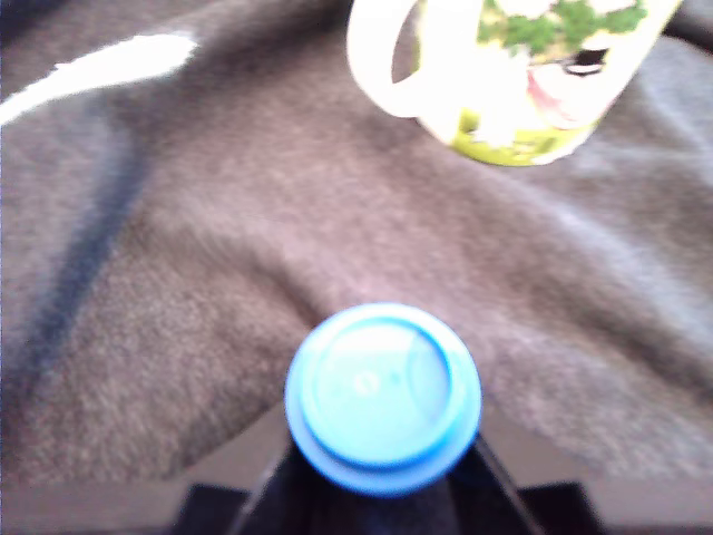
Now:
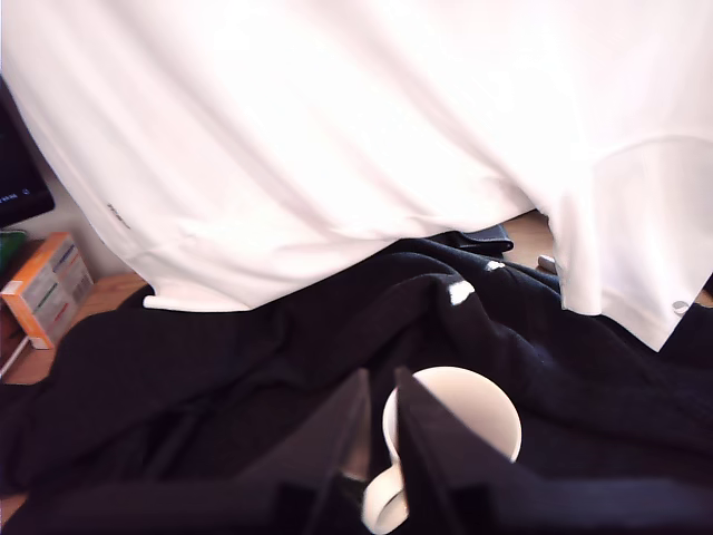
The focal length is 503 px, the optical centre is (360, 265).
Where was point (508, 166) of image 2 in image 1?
out of view
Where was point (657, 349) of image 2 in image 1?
out of view
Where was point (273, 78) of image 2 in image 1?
out of view
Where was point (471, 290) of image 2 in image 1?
out of view
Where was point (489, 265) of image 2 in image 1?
out of view
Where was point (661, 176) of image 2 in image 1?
out of view
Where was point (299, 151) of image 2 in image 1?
out of view
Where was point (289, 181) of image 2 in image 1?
out of view
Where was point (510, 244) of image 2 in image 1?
out of view
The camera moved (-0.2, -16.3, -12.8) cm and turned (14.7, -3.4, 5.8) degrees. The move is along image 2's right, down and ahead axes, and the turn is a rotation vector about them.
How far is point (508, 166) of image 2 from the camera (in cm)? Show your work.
Same point in image 1: out of view, so can't triangulate
Estimated depth ≈ 33.7 cm
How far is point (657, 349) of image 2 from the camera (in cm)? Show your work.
Same point in image 1: out of view, so can't triangulate
Estimated depth ≈ 41.8 cm
